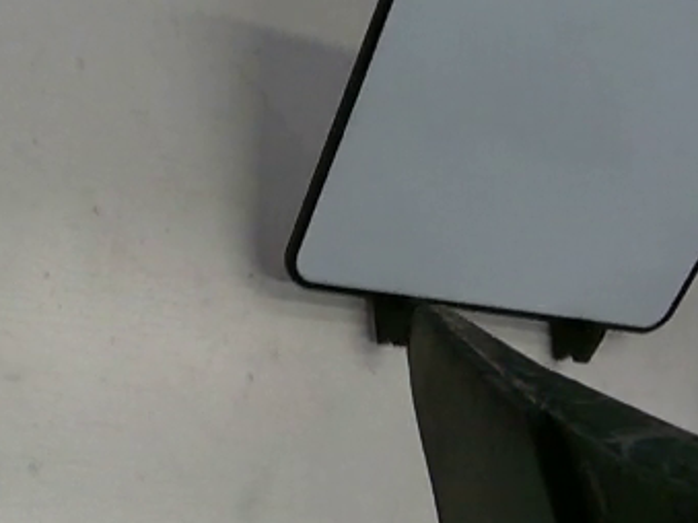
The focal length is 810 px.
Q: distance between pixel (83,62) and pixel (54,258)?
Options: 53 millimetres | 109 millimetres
109 millimetres

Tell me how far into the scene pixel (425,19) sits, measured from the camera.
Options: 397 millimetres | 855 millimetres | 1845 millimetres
397 millimetres

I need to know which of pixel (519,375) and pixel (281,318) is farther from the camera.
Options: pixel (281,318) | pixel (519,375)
pixel (281,318)

